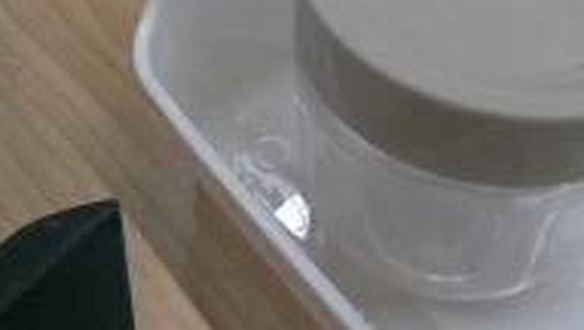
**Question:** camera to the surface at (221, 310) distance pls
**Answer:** 18.0 cm.

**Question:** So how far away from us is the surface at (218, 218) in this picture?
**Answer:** 19.7 cm.

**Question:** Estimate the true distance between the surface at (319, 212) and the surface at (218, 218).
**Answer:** 3.0 cm.

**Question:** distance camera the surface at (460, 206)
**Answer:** 13.7 cm.

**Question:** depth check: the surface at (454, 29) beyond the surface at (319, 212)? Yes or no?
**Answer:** No.

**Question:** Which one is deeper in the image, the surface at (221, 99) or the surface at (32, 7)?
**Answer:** The surface at (32, 7).

